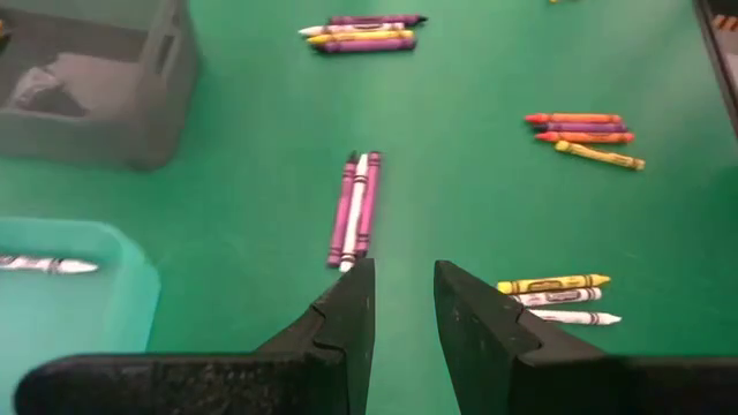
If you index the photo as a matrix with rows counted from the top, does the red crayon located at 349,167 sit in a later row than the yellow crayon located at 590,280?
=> No.
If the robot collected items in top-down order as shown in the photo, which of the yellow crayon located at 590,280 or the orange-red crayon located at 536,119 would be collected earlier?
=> The orange-red crayon.
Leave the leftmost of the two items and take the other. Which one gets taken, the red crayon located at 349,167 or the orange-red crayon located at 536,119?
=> The orange-red crayon.
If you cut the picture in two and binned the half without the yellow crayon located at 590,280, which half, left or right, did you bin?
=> Left.
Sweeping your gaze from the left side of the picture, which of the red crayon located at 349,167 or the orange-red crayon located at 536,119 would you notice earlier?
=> The red crayon.
